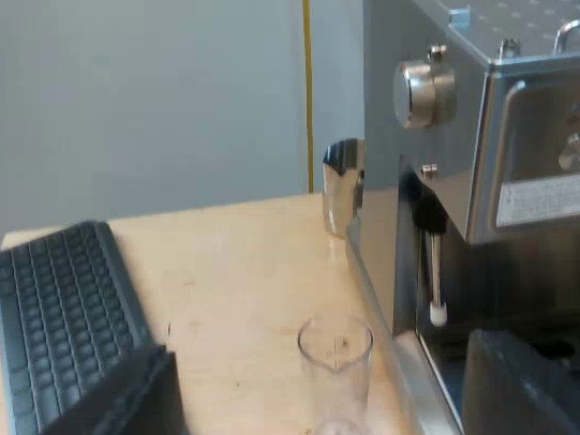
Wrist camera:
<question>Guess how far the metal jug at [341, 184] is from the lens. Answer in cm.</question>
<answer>70.0 cm</answer>
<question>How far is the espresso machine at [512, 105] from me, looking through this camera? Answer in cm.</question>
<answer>29.1 cm</answer>
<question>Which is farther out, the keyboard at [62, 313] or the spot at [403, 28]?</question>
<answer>The keyboard at [62, 313]</answer>
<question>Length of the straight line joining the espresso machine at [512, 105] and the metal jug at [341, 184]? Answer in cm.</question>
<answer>41.2 cm</answer>
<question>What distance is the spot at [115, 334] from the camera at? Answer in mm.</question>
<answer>601 mm</answer>
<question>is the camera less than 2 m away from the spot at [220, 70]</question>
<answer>Yes</answer>
